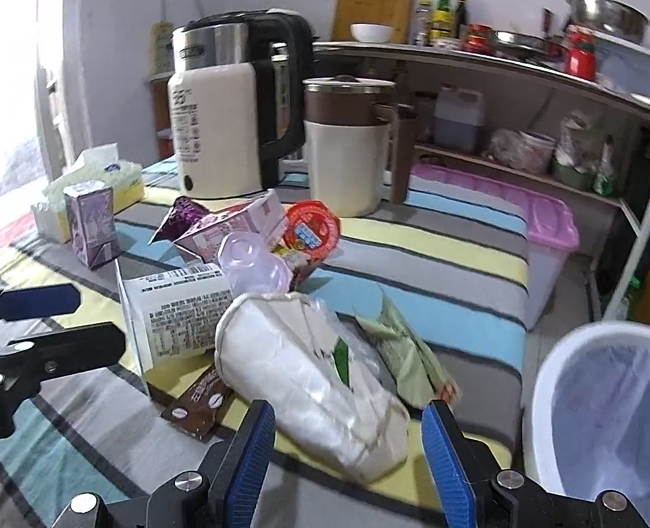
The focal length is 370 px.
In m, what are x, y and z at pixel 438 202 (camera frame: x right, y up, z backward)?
(0.129, 0.074, -0.407)

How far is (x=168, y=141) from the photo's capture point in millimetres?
1424

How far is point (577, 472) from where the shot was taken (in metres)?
0.23

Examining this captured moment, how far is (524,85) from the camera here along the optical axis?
1040mm

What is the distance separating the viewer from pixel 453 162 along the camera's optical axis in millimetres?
1197

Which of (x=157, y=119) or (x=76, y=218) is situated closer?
(x=76, y=218)

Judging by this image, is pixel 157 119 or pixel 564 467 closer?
pixel 564 467

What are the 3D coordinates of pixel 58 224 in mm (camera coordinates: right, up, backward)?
(-302, 57, -337)

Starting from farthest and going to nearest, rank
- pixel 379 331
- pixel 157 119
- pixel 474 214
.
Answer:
1. pixel 157 119
2. pixel 474 214
3. pixel 379 331

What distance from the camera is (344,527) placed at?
0.12 metres

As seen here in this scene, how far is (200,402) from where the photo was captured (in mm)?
165

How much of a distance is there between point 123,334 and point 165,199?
34.1 centimetres

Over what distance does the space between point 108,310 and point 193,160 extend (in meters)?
0.23

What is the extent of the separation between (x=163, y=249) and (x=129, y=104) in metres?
1.28

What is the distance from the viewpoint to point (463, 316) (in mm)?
234

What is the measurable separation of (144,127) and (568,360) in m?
1.59

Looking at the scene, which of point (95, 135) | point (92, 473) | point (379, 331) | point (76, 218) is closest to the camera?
point (92, 473)

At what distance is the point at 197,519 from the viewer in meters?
0.06

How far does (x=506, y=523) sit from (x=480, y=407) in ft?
0.40

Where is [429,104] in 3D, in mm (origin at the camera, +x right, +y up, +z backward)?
(350, 564, -1159)

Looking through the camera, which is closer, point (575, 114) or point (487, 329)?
point (487, 329)

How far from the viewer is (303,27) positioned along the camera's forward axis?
32.5 cm

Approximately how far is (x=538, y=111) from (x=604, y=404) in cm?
118.2
